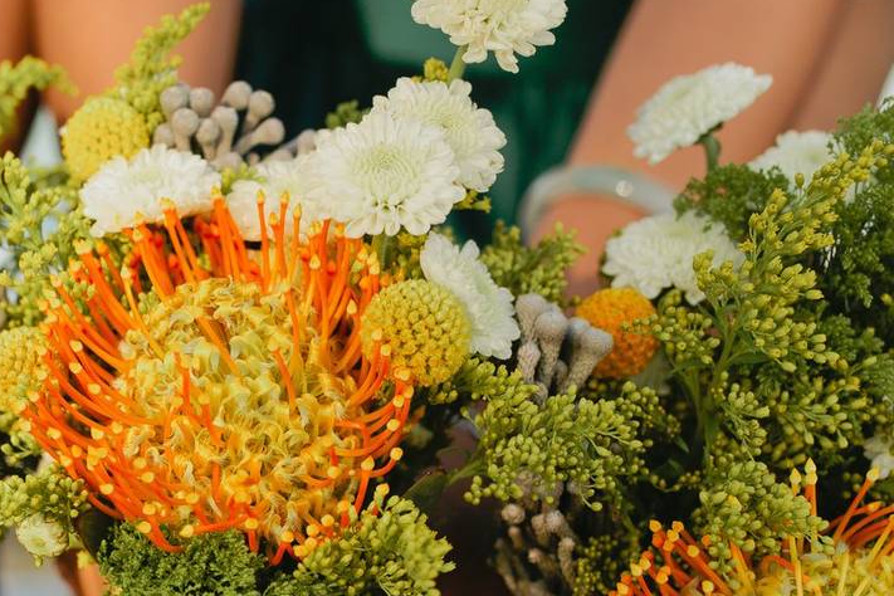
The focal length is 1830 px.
[request] Out of point column 122, row 468 and the silver bracelet, which is closer in?
[reply] point column 122, row 468
[request] Along the viewing direction, how far away is point column 180, row 415? Give it in mm.
[reply] 499 mm
[request] Report the depth value at point column 531, row 425. Give it in mm.
[reply] 499 mm
[request] Estimate the real-world distance between the silver bracelet seen at column 594, row 186 and point column 531, row 425. Give it in mm.
[reply] 235 mm
[request] How far from the camera would you say point column 875, row 435 is? Give it in mm.
[reply] 525 mm
